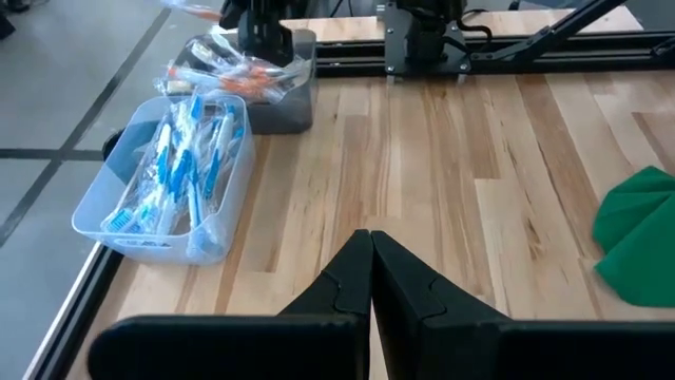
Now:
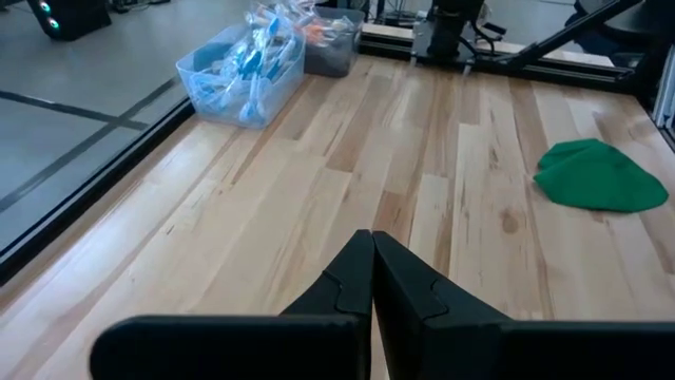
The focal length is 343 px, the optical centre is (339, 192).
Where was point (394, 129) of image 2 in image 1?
[394, 214]
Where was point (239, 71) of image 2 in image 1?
[168, 188]
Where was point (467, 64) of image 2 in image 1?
[461, 73]
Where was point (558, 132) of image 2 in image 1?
[600, 162]
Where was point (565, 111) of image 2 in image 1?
[599, 119]
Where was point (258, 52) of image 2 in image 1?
[186, 150]
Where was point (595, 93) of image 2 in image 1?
[628, 77]
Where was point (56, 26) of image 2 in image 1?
out of view
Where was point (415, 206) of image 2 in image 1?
hidden
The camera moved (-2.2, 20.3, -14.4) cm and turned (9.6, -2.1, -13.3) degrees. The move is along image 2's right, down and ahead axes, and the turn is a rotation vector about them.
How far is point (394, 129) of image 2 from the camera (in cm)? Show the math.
Match in image 1: (394, 214)
Lens distortion: small
With the camera's turn undone = (394, 214) rotated by (-9.6, 2.1, 13.3) degrees = (395, 287)
Shift in y = 287 - 129 = 158 px
Pixels from centre = 287 - 192 = 95 px
Depth = (focal length × move down - pixels from centre × move ahead) / shift = (343 × 20.3 - 95 × (-14.4)) / 158 = (6962.9 - (-1368)) / 158 = 8330.9 / 158 = 52.7 cm
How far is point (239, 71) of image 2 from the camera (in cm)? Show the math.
Match in image 1: (168, 188)
Lens distortion: small
With the camera's turn undone = (168, 188) rotated by (-9.6, 2.1, 13.3) degrees = (182, 207)
Shift in y = 207 - 71 = 136 px
Pixels from centre = 207 - 192 = 15 px
Depth = (focal length × move down - pixels from centre × move ahead) / shift = (343 × 20.3 - 15 × (-14.4)) / 136 = (6962.9 - (-216)) / 136 = 7178.9 / 136 = 52.8 cm
